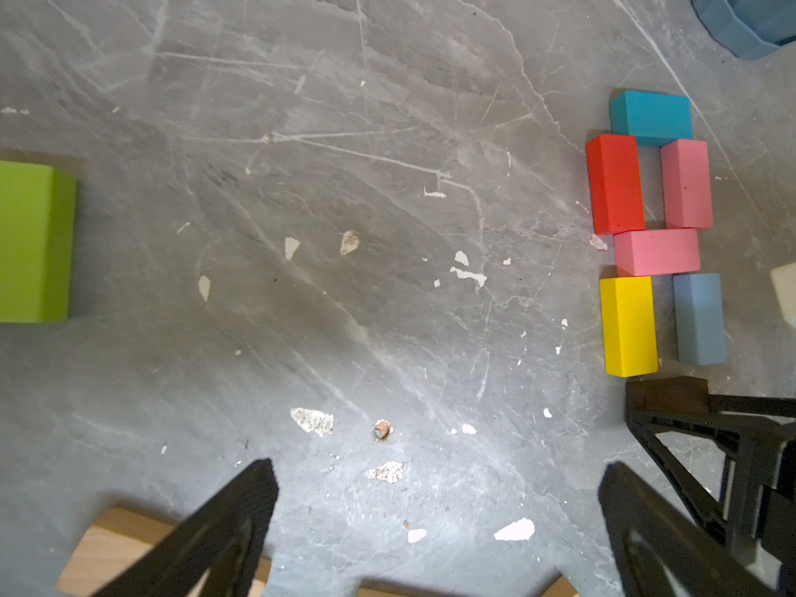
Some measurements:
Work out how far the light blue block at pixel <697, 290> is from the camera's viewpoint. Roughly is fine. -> Its depth is about 240 millimeters.
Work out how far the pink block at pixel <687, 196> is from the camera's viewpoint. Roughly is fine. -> Its depth is about 242 millimeters.
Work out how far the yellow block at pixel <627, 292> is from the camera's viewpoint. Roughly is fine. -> Its depth is about 221 millimeters.
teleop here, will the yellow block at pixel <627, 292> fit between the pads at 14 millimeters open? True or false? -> False
